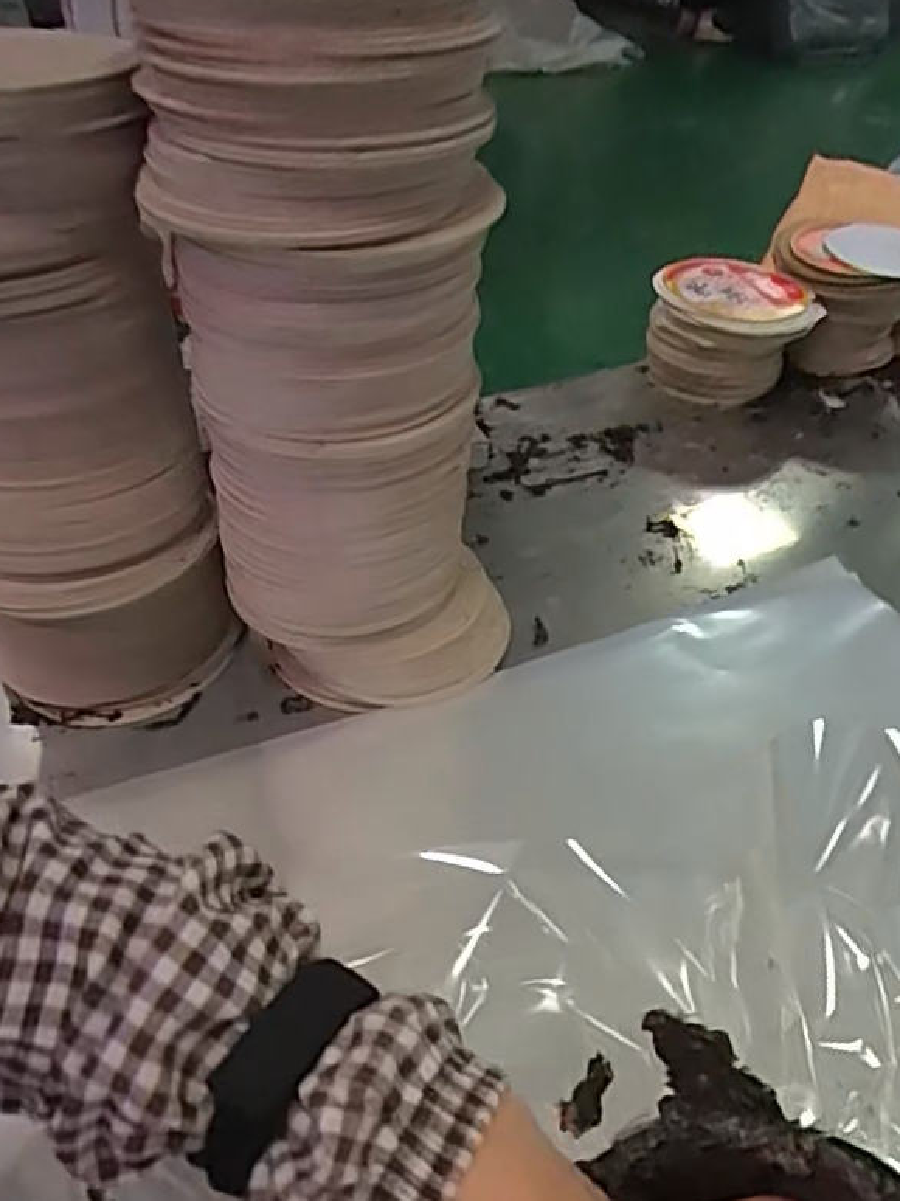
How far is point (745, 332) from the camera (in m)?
0.92
